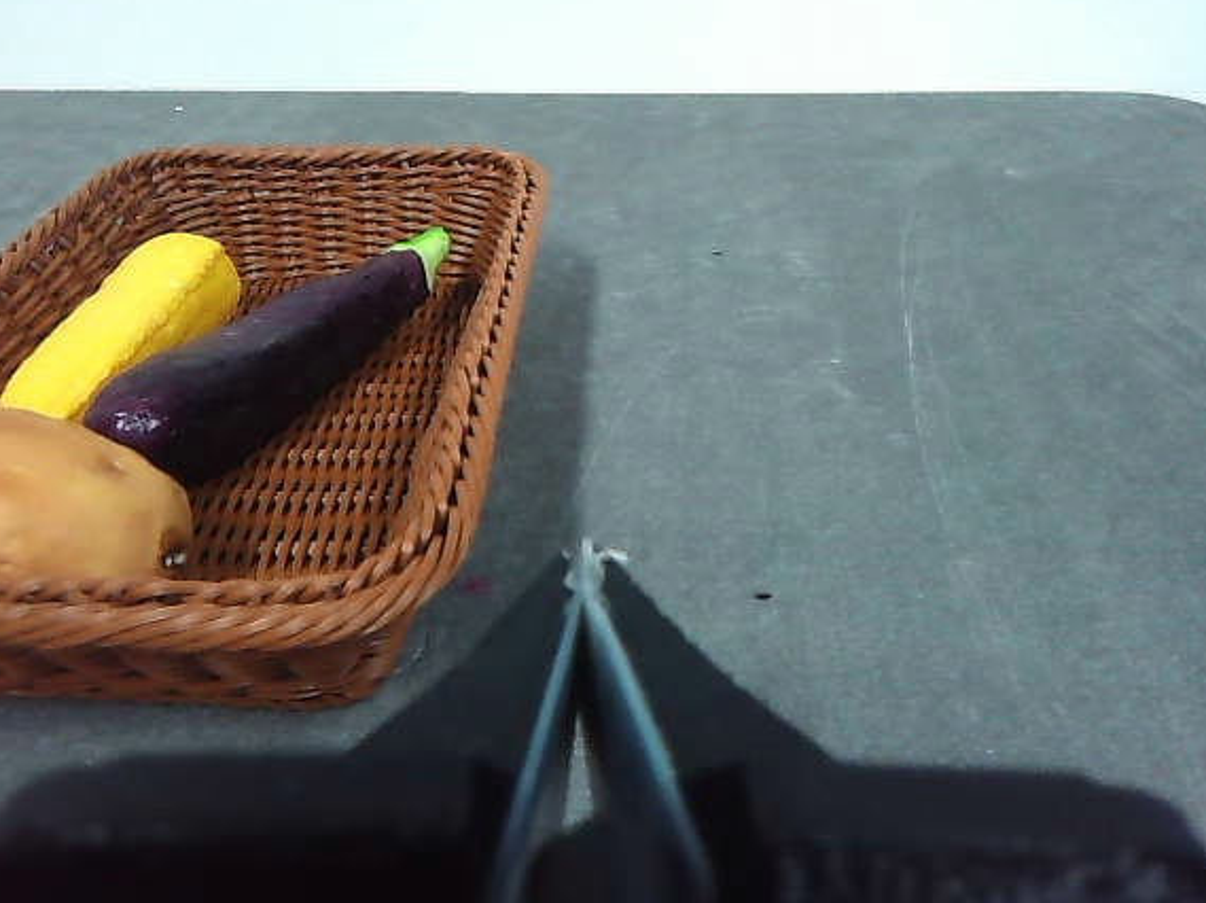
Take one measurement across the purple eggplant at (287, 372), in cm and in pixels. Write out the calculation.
True size ≈ 3.7 cm
Edge pixels: (257, 311), (305, 408)
Apparent size = √((305 − 257)² + (408 − 311)²) = 108 px
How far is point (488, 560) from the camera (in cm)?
30.5
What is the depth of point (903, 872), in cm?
5.3
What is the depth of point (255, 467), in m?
0.328
